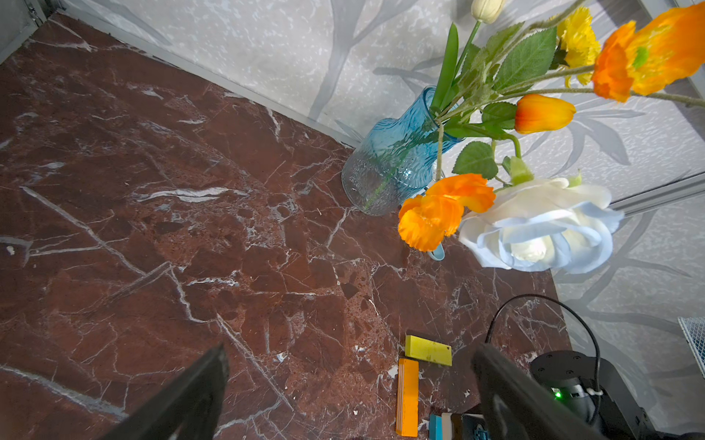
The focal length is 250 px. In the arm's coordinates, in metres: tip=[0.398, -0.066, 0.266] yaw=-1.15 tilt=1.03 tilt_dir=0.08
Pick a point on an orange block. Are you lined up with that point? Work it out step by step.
Orange block: at (407, 393)
Going straight down, the gripper lands at: (248, 355)
Error right in the picture ≈ 0.224 m
Error up in the picture ≈ -0.047 m
Picture right, in the arm's axes = (cos(yaw), sin(yaw)) = (cos(-1.15), sin(-1.15)) = (0.408, -0.913)
Picture up, in the arm's axes = (-sin(yaw), cos(yaw)) = (0.913, 0.408)
Move = error right × picture right + error up × picture up = 0.224 × (0.408, -0.913) + (-0.047) × (0.913, 0.408) = (0.048, -0.224) m
Goal = tip + move = (0.398, -0.066) + (0.048, -0.224) = (0.446, -0.290) m
Length of the move = √(0.048² + (-0.224)²) = 0.229 m
Lined up (within 0.02 m)? 0.229 ≥ 0.02, so no
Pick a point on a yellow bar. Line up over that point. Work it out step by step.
Yellow bar: at (422, 349)
Going straight down, the gripper lands at: (248, 355)
Error right in the picture ≈ 0.260 m
Error up in the picture ≈ 0.008 m
Picture right, in the arm's axes = (cos(yaw), sin(yaw)) = (cos(-1.15), sin(-1.15)) = (0.408, -0.913)
Picture up, in the arm's axes = (-sin(yaw), cos(yaw)) = (0.913, 0.408)
Move = error right × picture right + error up × picture up = 0.260 × (0.408, -0.913) + 0.008 × (0.913, 0.408) = (0.113, -0.234) m
Goal = tip + move = (0.398, -0.066) + (0.113, -0.234) = (0.511, -0.300) m
Length of the move = √(0.113² + (-0.234)²) = 0.260 m
Lined up already (within 0.02 m)? 0.260 ≥ 0.02, so no
